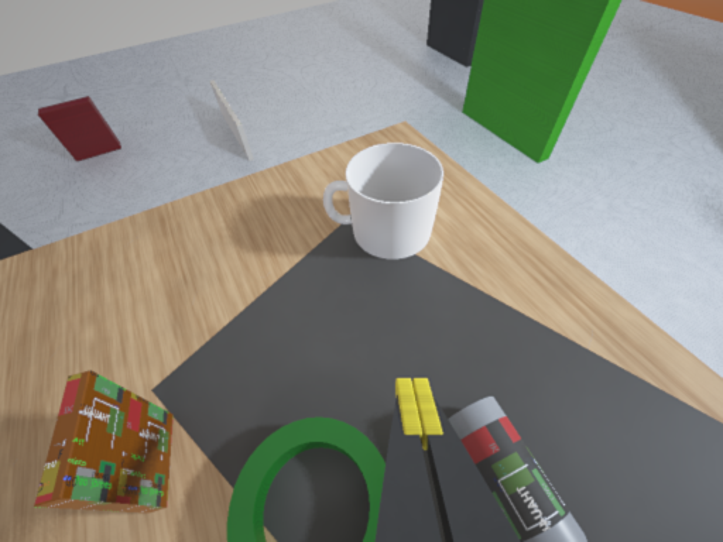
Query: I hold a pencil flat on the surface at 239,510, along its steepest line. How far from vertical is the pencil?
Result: about 90°
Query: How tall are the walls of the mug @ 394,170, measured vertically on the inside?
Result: about 8.1cm
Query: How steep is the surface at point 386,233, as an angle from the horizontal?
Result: about 88°
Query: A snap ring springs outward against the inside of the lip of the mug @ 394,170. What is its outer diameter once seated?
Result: about 9.2cm
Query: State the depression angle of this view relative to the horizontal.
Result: about 53°
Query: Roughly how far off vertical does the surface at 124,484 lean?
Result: about 0°
